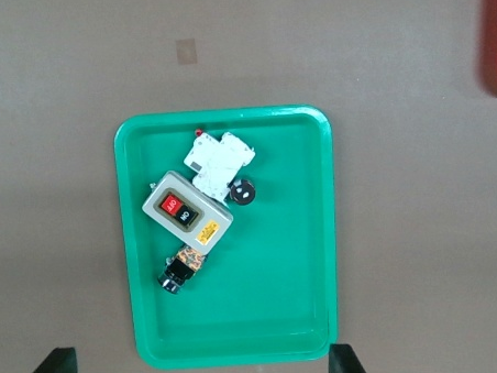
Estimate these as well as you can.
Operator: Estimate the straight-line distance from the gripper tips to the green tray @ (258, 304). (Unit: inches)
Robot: 16.7 in from the fingertips.
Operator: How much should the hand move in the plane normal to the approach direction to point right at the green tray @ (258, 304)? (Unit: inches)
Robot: It's 1.8 in to the right and 4.9 in down in the gripper's frame.
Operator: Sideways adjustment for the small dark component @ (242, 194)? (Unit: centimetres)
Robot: Should be 2.2 cm to the right.
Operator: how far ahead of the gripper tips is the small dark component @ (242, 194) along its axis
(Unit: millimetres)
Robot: Still 339 mm.
